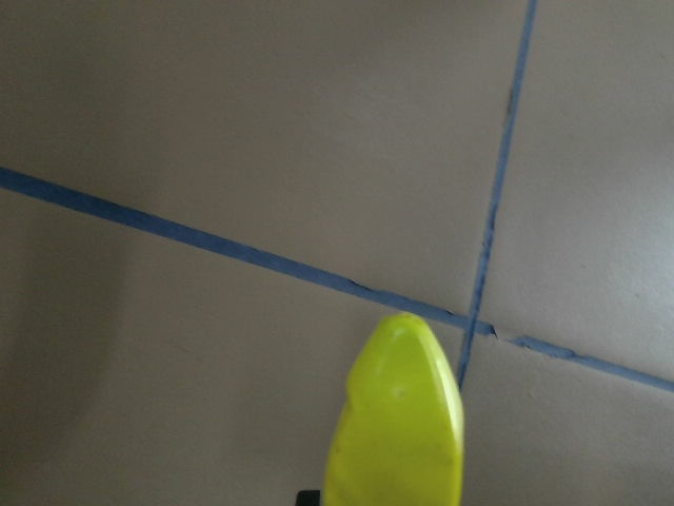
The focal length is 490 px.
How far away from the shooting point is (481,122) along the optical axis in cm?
39.2

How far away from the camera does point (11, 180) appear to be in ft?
0.82

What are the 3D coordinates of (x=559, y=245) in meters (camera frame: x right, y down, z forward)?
(0.196, -0.009, 0.432)

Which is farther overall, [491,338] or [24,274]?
[491,338]

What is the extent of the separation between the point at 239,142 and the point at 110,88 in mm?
76

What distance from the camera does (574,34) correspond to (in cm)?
44.2

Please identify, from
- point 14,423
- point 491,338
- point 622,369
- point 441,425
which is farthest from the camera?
point 622,369

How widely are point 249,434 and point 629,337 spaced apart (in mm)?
381

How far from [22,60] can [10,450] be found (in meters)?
0.20

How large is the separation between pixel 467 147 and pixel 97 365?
0.30 meters

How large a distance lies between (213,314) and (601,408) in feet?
1.23

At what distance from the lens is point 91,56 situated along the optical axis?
266 mm

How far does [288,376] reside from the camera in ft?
1.04

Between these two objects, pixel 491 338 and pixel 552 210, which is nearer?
pixel 491 338

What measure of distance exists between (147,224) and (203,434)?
0.13 meters

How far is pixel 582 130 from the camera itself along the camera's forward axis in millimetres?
446

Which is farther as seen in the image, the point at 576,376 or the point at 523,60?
the point at 576,376

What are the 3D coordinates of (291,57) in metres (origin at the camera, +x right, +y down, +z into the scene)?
(-0.030, -0.129, 0.318)

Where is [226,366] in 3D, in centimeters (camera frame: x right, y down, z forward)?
(-6.7, 6.7, 29.9)

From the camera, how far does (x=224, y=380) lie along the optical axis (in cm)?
29.9

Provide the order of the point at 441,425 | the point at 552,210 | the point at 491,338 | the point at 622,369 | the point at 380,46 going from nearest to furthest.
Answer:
the point at 441,425
the point at 380,46
the point at 491,338
the point at 552,210
the point at 622,369

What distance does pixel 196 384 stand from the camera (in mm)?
291

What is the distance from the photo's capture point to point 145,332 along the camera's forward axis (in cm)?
27.9
